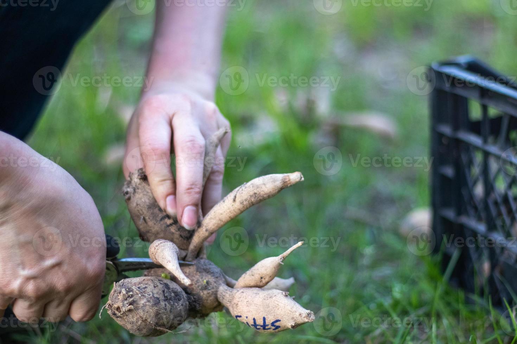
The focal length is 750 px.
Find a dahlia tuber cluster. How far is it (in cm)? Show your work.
Position in the image: (201, 277)
Endpoints: (116, 283), (292, 279)
Size in pixels = √((292 − 116)² + (283 − 279)²) = 176 px
Physical size ≈ 11.6 cm
Depth = focal length × physical size / size in pixels = 750 × 11.6 / 176 = 49.4 cm
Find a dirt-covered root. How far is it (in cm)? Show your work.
Position in the image: (240, 204)
Endpoints: (188, 248), (299, 172)
Size in pixels = √((299 − 188)² + (248 − 172)²) = 135 px
Physical size ≈ 9.0 cm
Depth = focal length × physical size / size in pixels = 750 × 9.0 / 135 = 50.0 cm
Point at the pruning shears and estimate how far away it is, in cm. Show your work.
Position in the image: (124, 265)
Endpoints: (106, 266), (193, 263)
Size in pixels = √((193 − 106)² + (266 − 263)²) = 87 px
Physical size ≈ 6.0 cm
Depth = focal length × physical size / size in pixels = 750 × 6.0 / 87 = 51.7 cm
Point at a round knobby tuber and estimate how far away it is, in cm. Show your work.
Position in the image: (264, 308)
Endpoints: (217, 296), (313, 321)
Size in pixels = √((313 − 217)² + (321 − 296)²) = 99 px
Physical size ≈ 6.2 cm
Depth = focal length × physical size / size in pixels = 750 × 6.2 / 99 = 47.0 cm
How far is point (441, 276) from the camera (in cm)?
64.7
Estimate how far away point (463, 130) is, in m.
0.610
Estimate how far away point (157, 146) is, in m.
0.532
